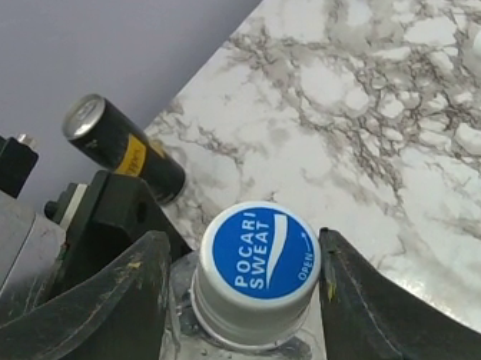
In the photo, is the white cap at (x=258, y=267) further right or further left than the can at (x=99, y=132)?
right
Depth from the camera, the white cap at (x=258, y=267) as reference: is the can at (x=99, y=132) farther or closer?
farther
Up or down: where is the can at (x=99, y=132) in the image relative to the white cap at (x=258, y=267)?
up
